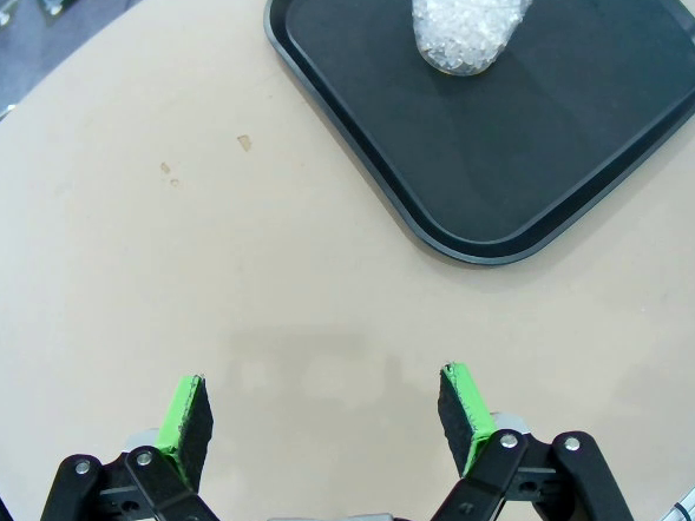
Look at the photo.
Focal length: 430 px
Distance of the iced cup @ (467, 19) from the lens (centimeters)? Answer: 19.6
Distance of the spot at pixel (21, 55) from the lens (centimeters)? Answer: 129.2
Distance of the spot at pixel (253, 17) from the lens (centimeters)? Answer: 27.5
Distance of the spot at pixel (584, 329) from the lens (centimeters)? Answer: 23.6
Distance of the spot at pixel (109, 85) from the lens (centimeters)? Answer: 27.8
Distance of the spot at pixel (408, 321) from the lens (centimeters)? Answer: 24.4
